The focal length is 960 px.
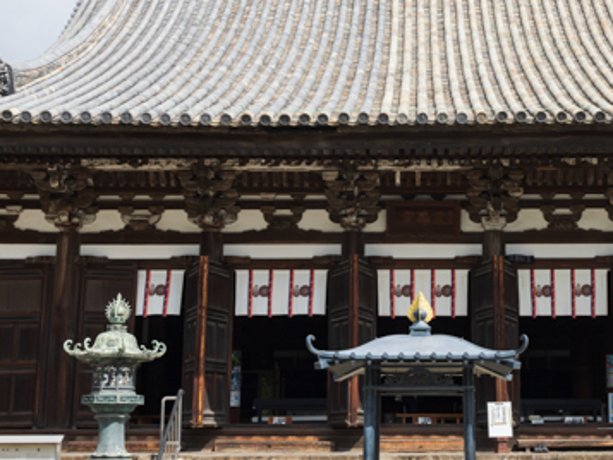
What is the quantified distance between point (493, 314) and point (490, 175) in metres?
1.97

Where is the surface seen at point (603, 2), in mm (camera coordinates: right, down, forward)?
(5837, -4478, 18235)

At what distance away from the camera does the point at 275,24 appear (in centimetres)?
1822

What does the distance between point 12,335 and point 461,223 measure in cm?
661

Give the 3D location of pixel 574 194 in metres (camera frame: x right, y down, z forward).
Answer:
(3.96, -0.53, 13.79)

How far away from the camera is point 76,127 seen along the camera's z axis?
12.8 meters

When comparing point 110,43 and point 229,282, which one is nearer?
point 229,282

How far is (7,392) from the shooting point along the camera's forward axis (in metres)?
14.0

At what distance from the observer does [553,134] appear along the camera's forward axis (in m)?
12.2

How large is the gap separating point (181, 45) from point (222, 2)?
7.10ft

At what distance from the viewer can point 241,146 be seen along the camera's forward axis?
42.5ft

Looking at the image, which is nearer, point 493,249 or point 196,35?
point 493,249

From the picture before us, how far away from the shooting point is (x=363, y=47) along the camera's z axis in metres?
16.9

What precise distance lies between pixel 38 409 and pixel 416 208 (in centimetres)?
598

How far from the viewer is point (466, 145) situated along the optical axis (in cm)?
1246

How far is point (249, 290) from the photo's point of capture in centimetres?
1426

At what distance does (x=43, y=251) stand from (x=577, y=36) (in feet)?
32.0

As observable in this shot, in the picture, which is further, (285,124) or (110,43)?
(110,43)

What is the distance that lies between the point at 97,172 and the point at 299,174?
287cm

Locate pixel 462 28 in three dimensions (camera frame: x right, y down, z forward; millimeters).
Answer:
(2912, -3747, 17509)

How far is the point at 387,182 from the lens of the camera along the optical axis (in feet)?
45.6
